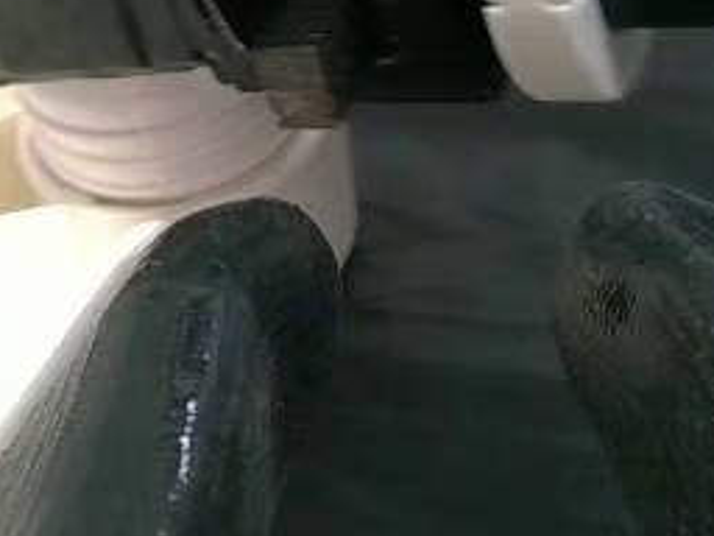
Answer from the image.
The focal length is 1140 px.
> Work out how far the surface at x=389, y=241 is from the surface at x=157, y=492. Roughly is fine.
0.15 meters.
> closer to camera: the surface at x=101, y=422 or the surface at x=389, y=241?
The surface at x=101, y=422.
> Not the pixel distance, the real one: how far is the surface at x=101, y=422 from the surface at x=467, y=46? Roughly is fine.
0.07 meters.
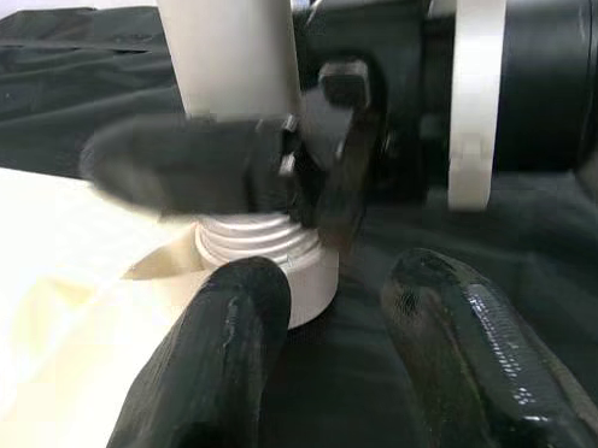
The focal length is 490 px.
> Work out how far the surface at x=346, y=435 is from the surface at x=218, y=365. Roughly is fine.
0.10 meters.
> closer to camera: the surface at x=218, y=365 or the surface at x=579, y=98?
The surface at x=218, y=365.
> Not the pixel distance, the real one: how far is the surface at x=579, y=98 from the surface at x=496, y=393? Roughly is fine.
0.08 meters.
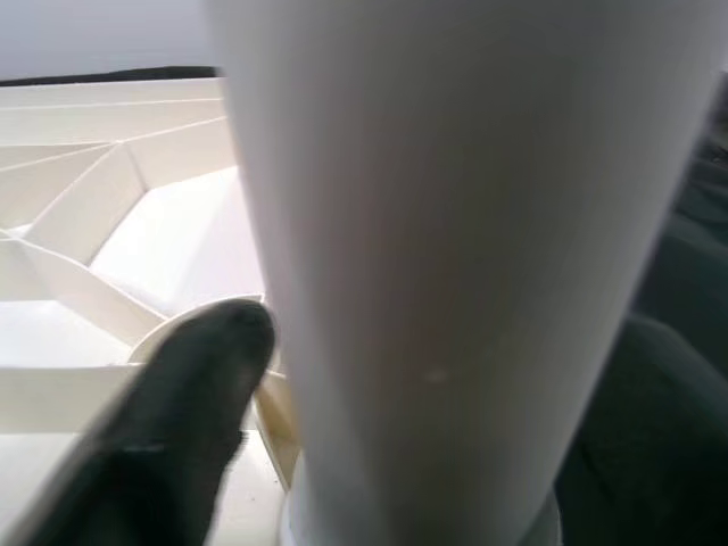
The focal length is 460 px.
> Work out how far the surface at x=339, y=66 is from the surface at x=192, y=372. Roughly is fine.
0.05 meters.
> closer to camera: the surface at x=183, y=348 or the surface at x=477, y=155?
The surface at x=477, y=155.
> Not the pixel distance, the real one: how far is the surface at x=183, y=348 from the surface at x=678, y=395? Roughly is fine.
0.07 meters.
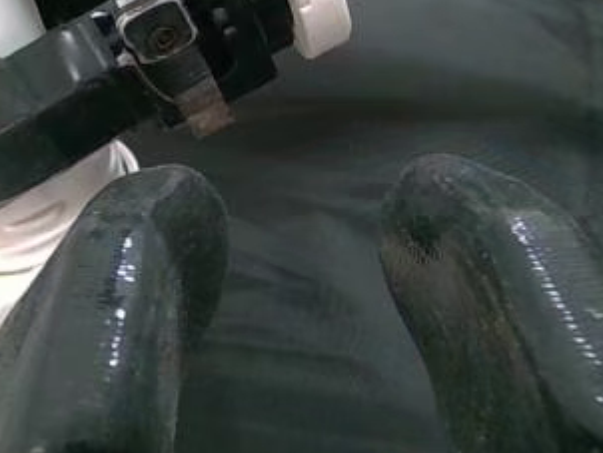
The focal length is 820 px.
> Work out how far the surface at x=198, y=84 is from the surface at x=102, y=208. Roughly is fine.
0.06 meters.
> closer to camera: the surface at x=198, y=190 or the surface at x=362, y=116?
The surface at x=198, y=190.
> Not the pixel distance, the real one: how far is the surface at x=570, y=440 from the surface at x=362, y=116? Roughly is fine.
0.20 meters.
